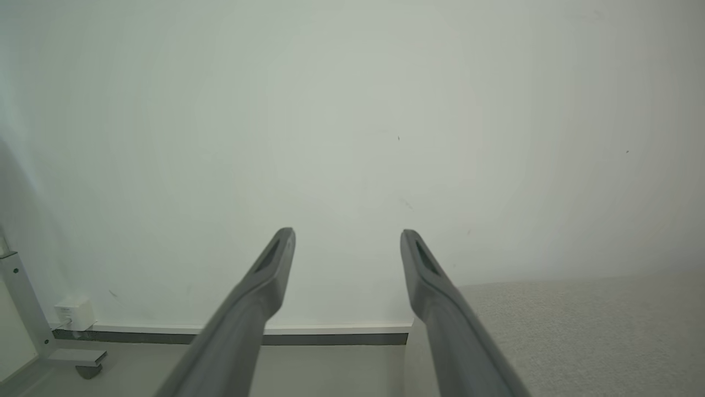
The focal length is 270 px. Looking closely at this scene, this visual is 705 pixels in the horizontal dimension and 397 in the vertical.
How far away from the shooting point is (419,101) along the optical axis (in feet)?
2.013

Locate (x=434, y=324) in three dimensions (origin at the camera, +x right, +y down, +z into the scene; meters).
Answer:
(0.024, 0.030, 0.076)

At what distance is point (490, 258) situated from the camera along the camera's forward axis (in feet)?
2.359

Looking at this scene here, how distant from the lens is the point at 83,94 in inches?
25.49

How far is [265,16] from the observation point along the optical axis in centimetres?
57.6

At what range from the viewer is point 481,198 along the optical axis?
0.672 meters

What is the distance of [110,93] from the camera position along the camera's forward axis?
0.644 meters

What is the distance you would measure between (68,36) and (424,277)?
3.240ft

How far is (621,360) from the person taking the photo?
279 mm

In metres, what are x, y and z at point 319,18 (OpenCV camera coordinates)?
(-0.068, -0.432, 0.572)

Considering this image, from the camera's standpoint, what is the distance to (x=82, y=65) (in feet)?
2.053

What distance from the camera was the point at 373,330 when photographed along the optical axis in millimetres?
792

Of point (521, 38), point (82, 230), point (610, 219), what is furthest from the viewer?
point (82, 230)

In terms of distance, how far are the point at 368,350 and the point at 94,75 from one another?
1021mm

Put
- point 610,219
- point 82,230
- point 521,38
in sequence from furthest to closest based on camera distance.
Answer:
point 82,230 → point 610,219 → point 521,38

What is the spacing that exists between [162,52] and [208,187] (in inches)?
12.80

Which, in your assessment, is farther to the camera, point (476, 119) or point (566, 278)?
point (566, 278)

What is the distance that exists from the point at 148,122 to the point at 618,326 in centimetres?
98.4

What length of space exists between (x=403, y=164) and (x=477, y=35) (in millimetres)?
311

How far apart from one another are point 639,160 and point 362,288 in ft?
2.502

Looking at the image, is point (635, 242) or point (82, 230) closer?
point (635, 242)

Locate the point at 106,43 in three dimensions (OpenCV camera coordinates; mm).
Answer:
(-579, -415, 607)
